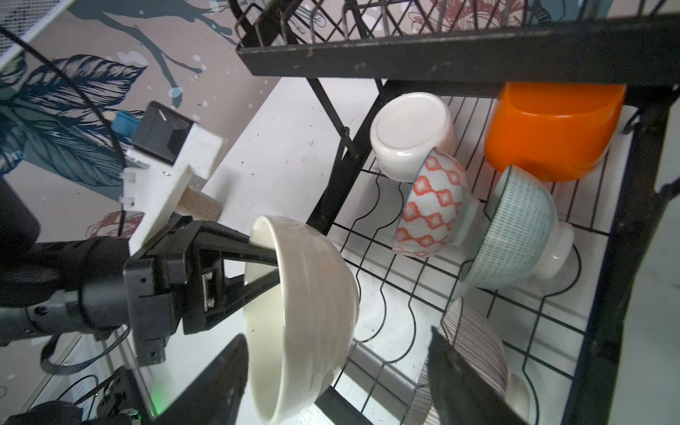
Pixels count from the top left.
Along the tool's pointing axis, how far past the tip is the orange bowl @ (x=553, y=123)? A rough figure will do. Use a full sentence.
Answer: Moving straight along its axis, the tool tip reaches the level of the orange bowl @ (x=553, y=123) after 16 centimetres.
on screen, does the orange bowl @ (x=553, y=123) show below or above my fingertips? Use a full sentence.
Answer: The orange bowl @ (x=553, y=123) appears above the fingertips in the picture.
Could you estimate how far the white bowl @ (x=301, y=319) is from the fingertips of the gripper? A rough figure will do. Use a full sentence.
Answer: Right now, the white bowl @ (x=301, y=319) is 4 centimetres from the gripper tips.
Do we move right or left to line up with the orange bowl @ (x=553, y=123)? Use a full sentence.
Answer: Relative to the end effector, the orange bowl @ (x=553, y=123) falls on the right.
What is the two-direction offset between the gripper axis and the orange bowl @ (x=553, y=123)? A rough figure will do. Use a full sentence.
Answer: The gripper should go 19 centimetres to the right and 6 centimetres up.
